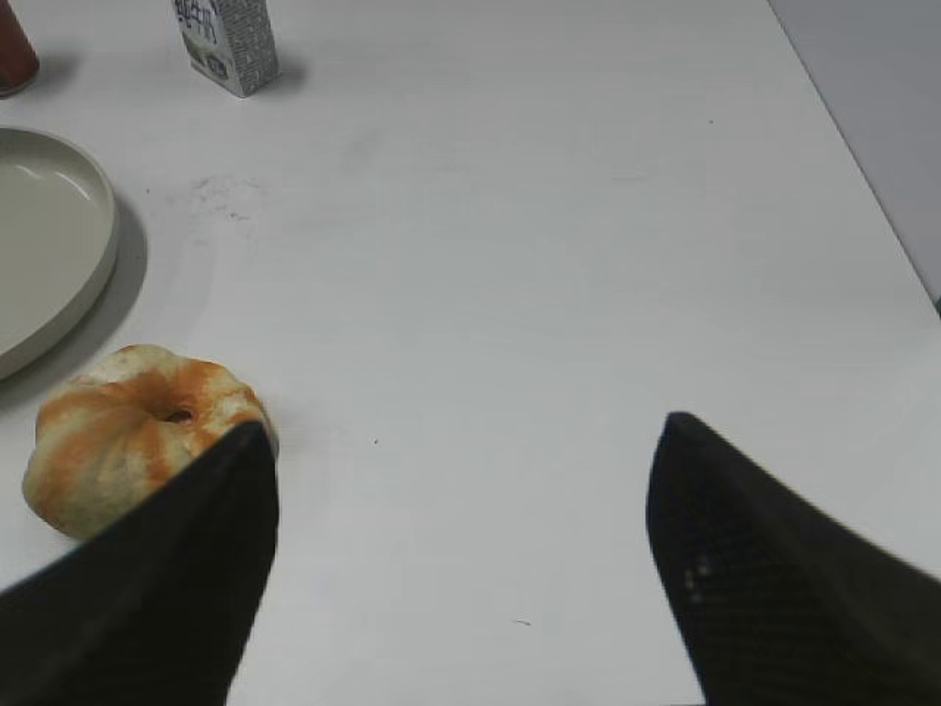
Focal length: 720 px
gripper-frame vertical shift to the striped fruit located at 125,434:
down by 10.6 cm
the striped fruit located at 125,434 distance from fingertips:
25.8 cm
